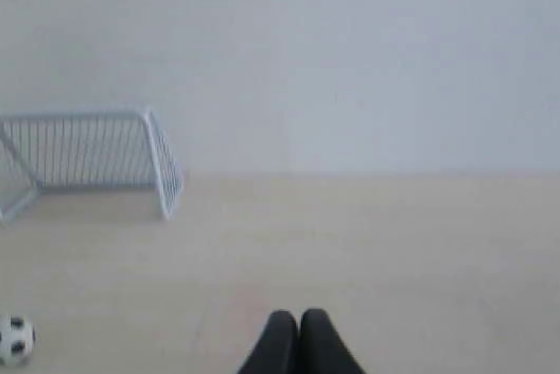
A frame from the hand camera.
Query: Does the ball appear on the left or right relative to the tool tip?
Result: left
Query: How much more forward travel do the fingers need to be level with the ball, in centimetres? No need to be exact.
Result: 25
